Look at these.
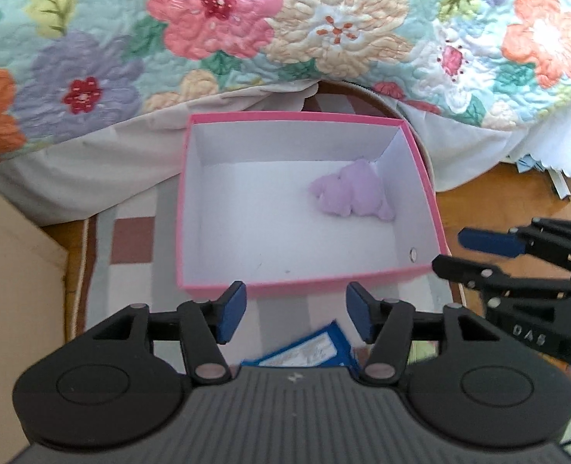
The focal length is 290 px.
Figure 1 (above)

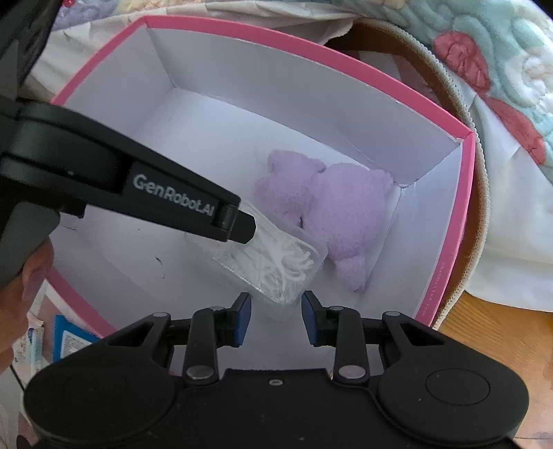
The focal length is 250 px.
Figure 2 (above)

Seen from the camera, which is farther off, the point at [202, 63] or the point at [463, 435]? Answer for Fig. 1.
point at [202, 63]
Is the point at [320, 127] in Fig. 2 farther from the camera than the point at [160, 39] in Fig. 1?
No.
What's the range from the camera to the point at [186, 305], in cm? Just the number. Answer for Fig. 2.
20.0
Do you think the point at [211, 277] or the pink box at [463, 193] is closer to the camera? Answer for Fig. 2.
pink box at [463, 193]
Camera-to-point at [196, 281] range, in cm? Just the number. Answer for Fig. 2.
20.3
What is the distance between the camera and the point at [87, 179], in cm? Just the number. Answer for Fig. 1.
31.4
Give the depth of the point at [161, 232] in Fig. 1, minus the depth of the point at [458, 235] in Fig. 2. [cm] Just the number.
26.6
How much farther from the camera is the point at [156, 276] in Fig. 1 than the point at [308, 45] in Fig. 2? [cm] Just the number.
21.8
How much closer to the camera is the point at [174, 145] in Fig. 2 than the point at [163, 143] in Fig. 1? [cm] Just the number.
12.6
